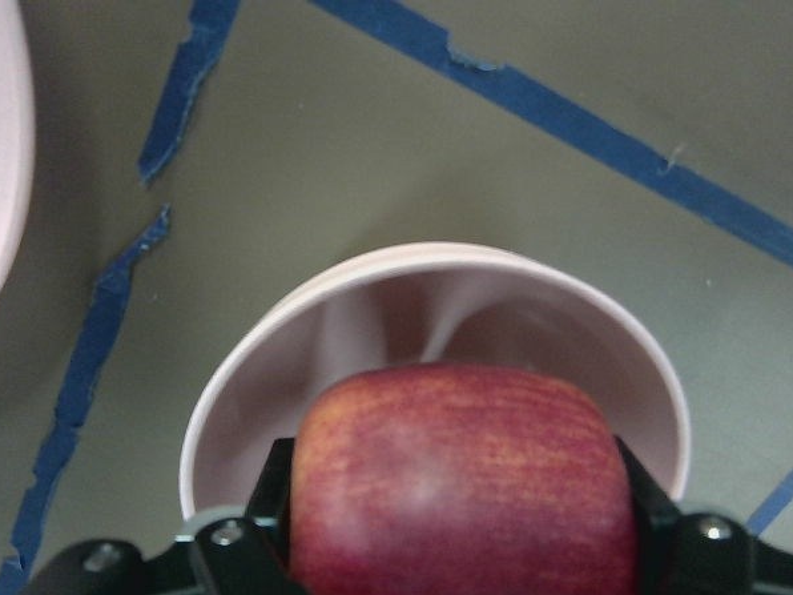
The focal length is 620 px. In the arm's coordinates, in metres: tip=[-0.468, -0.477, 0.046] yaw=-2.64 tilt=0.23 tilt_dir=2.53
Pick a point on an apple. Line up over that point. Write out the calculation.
Apple: at (462, 509)
Going straight down, the gripper lands at: (445, 468)
Gap right in the image ~ -0.003 m
Gap up in the image ~ 0.020 m, after correcting for the viewing angle (in raw pixels, the point is below the landing spot)
Image right, in the arm's axes = (cos(yaw), sin(yaw)) = (cos(-2.64), sin(-2.64)) = (-0.877, -0.481)
Image up, in the arm's axes = (-sin(yaw), cos(yaw)) = (0.481, -0.877)
Move = gap right * image right + gap up * image up = -0.003 * (-0.877, -0.481) + 0.020 * (0.481, -0.877) = (0.012, -0.016) m
New position = tip + move = (-0.468, -0.477) + (0.012, -0.016) = (-0.456, -0.493) m
Length of the move = sqrt(0.012**2 + (-0.016)**2) = 0.02000 m
Lined up to begin with (within 0.02 m)? 0.02000 >= 0.02, so no
